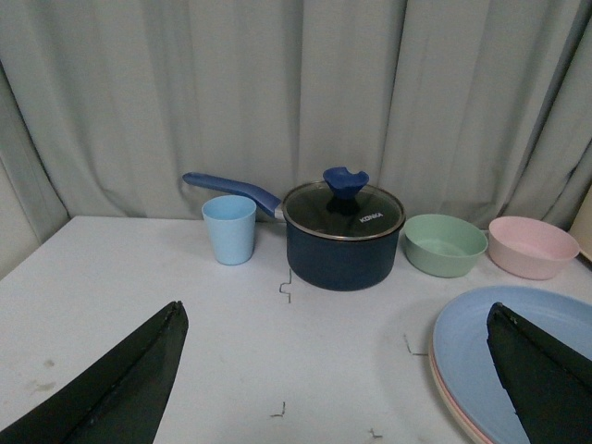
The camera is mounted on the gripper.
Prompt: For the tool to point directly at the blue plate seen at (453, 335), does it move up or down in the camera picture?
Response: Down.

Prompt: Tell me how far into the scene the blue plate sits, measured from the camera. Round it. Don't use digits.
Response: Forty-one centimetres.

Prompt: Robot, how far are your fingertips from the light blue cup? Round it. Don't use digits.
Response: Forty-three centimetres.

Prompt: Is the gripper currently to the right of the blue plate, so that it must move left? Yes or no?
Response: No.

